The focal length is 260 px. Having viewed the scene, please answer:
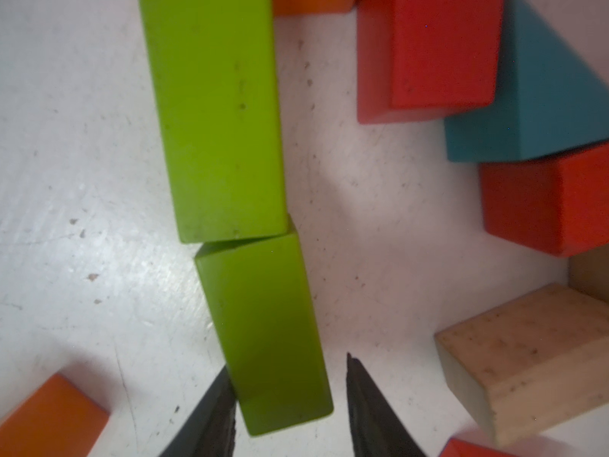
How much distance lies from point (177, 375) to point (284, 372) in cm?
6.0

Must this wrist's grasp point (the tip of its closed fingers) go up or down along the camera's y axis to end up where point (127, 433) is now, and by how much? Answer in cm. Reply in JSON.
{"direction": "down", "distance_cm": 3.6}

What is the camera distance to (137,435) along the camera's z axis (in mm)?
113

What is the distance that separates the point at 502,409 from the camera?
9.3 cm

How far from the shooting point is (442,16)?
6.3cm

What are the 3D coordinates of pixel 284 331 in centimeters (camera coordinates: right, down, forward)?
(-0.6, 2.8, 7.5)

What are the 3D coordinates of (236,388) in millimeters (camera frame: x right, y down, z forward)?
(-21, 45, 77)

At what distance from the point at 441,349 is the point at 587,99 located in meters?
0.10

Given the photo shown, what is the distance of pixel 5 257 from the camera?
0.09 meters

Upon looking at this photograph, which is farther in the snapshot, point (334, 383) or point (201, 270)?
point (334, 383)

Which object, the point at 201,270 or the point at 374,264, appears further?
the point at 374,264

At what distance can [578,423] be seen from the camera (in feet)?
0.48

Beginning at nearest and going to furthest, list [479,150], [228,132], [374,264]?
1. [228,132]
2. [479,150]
3. [374,264]

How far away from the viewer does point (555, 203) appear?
7.9 cm

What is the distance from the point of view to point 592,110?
73 mm

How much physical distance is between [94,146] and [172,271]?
4.8 cm

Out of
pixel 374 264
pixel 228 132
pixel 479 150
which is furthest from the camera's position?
pixel 374 264

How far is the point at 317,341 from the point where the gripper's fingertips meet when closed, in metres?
0.03

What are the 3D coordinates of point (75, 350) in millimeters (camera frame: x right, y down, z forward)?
(-92, 46, 100)

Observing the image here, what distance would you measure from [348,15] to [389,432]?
11.4 cm

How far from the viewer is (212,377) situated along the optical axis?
111 mm

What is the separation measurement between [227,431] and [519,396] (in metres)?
0.10

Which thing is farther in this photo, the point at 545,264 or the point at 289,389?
the point at 545,264

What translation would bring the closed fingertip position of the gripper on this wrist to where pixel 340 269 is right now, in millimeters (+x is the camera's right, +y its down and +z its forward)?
(17, -35, 11)

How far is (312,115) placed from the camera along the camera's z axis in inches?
3.58

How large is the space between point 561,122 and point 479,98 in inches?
1.01

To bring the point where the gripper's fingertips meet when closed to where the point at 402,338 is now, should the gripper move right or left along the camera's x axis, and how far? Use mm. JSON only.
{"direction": "right", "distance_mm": 46}
